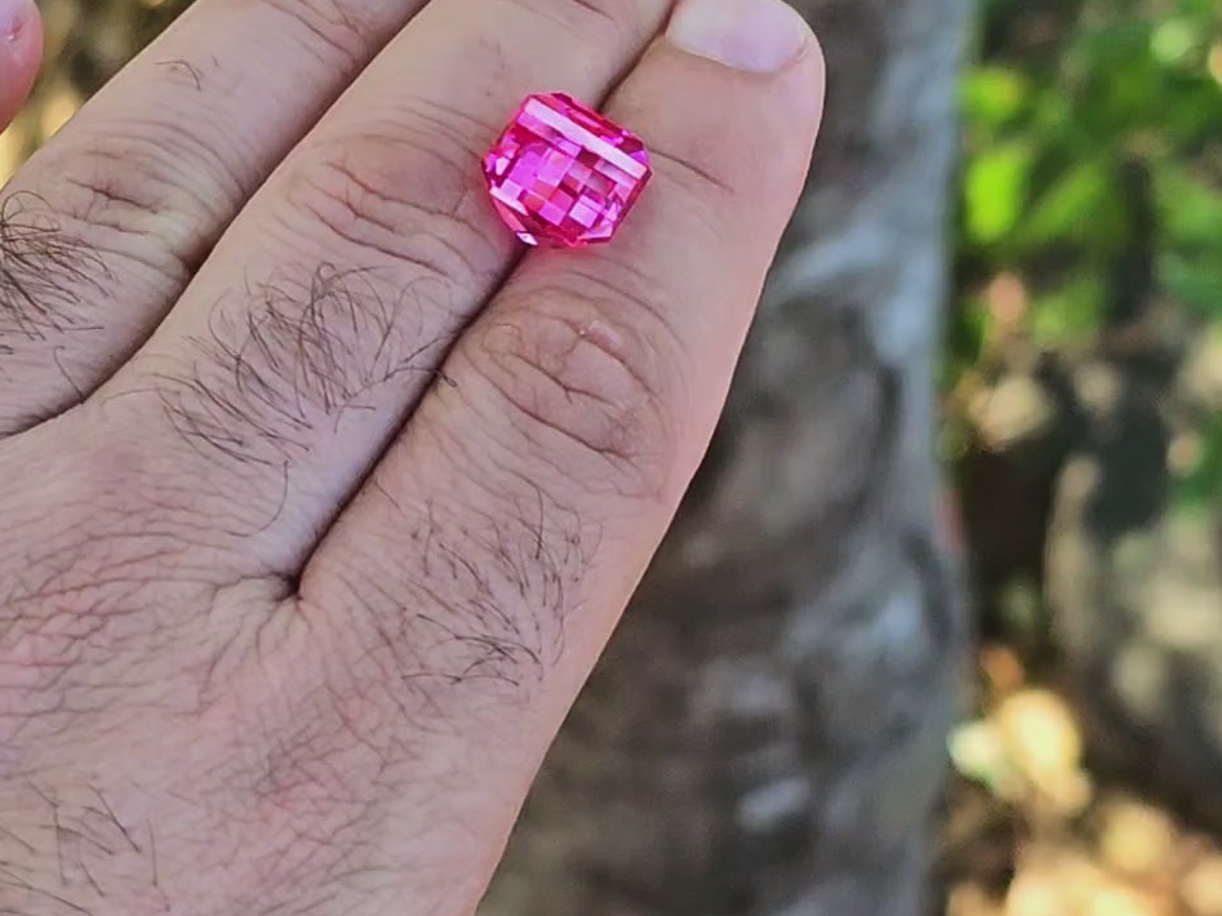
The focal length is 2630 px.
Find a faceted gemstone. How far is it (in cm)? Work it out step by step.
Location: (563, 173)
Edges: (487, 154), (640, 191)
Apparent size = √((640 - 487)² + (191 - 154)²) = 157 px
True size ≈ 1.3 cm
Depth = focal length · true size / apparent size = 2630 · 1.3 / 157 = 21.8 cm
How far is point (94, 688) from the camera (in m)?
0.202
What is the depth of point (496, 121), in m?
0.225
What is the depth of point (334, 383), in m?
0.215
